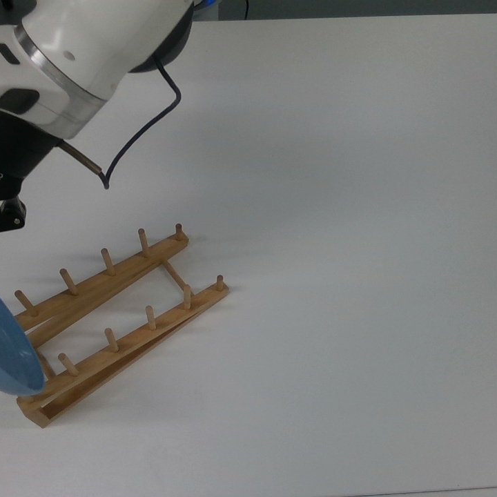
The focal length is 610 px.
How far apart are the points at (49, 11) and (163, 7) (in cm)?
8.5
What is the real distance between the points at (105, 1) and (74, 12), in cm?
2.6
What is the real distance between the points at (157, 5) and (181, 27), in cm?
12.8
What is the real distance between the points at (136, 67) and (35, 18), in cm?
15.0
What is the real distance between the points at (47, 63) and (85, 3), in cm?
5.2
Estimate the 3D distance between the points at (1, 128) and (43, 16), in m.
0.091
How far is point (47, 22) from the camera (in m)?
0.456
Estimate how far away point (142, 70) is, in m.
0.604
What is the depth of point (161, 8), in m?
0.454
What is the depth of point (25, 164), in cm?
50.9
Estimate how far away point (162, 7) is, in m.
0.454
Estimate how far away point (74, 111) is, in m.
0.483
